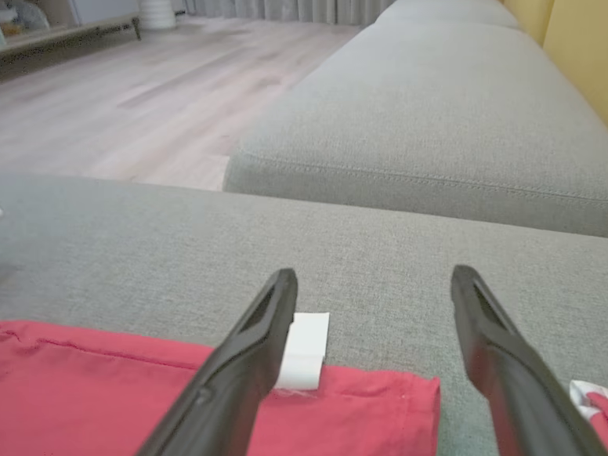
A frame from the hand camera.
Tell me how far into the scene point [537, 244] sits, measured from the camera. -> 27.2 cm
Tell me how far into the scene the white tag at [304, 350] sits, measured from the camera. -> 19.0 cm
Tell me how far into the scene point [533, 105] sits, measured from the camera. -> 54.5 cm
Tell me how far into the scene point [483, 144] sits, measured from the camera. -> 45.4 cm
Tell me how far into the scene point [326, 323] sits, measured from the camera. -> 20.5 cm
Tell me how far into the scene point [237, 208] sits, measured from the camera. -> 33.3 cm
